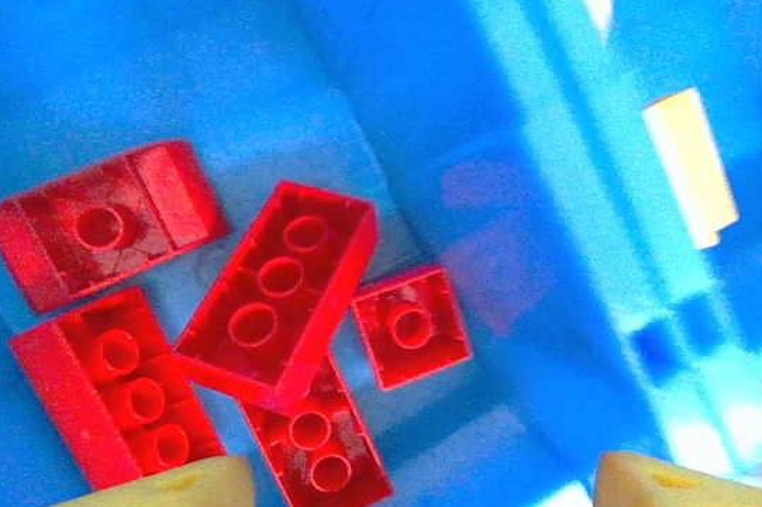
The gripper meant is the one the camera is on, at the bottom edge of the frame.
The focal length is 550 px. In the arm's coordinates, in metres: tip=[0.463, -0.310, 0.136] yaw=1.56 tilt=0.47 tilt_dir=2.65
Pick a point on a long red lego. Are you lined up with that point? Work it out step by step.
Long red lego: pixel (255, 341)
Spot straight below the gripper: (355, 367)
Error right in the image ≈ -0.031 m
Error up in the image ≈ 0.018 m
Image right, in the arm's axes = (cos(yaw), sin(yaw)) = (cos(1.56), sin(1.56)) = (0.011, 1.000)
Image up, in the arm's axes = (-sin(yaw), cos(yaw)) = (-1.000, 0.011)
Move = error right × image right + error up × image up = -0.031 × (0.011, 1.000) + 0.018 × (-1.000, 0.011) = (-0.018, -0.031) m
New position = tip + move = (0.463, -0.310) + (-0.018, -0.031) = (0.445, -0.341) m
Distance to move = √((-0.018)² + (-0.031)²) = 0.036 m
Lined up (within 0.02 m)? 0.036 ≥ 0.02, so no
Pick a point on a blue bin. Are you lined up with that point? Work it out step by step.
Blue bin: pixel (437, 80)
Spot straight below the gripper: (355, 367)
Error right in the image ≈ 0.008 m
Error up in the image ≈ 0.074 m
Image right, in the arm's axes = (cos(yaw), sin(yaw)) = (cos(1.56), sin(1.56)) = (0.011, 1.000)
Image up, in the arm's axes = (-sin(yaw), cos(yaw)) = (-1.000, 0.011)
Move = error right × image right + error up × image up = 0.008 × (0.011, 1.000) + 0.074 × (-1.000, 0.011) = (-0.074, 0.009) m
New position = tip + move = (0.463, -0.310) + (-0.074, 0.009) = (0.389, -0.301) m
Distance to move = √((-0.074)² + 0.009²) = 0.075 m
Lined up (within 0.02 m)? 0.075 ≥ 0.02, so no
